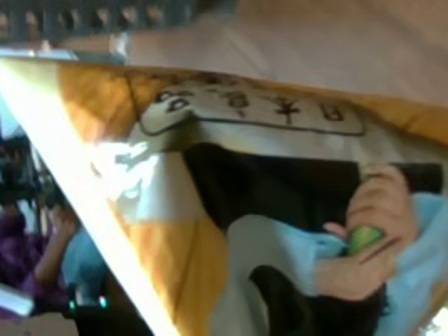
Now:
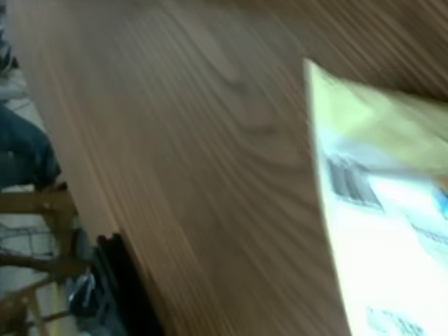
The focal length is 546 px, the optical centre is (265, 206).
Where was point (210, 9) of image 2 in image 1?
[251, 26]
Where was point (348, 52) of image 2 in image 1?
[328, 29]
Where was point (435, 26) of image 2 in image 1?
out of view
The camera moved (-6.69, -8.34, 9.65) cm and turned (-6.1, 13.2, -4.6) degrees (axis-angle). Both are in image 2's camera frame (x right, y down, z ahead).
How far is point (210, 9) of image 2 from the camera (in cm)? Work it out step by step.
Same point in image 1: (251, 26)
Lens distortion: small
With the camera's turn undone = (251, 26) rotated by (6.1, -13.2, 4.6) degrees = (137, -54)
Disparity in x = 137 − 210 = -73 px
Pixels from centre = 137 − 265 = -128 px
Depth = (focal length × move right − pixels from centre × move ahead) / disparity = (546 × (-6.69) − (-128) × 9.65) / (-73) = (-3652.74 − (-1235.2)) / (-73) = -2417.54 / (-73) = 33.1 cm
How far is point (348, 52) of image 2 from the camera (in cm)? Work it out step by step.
Same point in image 1: (328, 29)
Lens distortion: small
With the camera's turn undone = (328, 29) rotated by (6.1, -13.2, 4.6) degrees = (219, -36)
Disparity in x = 219 − 348 = -129 px
Pixels from centre = 219 − 265 = -46 px
Depth = (focal length × move right − pixels from centre × move ahead) / disparity = (546 × (-6.69) − (-46) × 9.65) / (-129) = (-3652.74 − (-443.9)) / (-129) = -3208.84 / (-129) = 24.9 cm
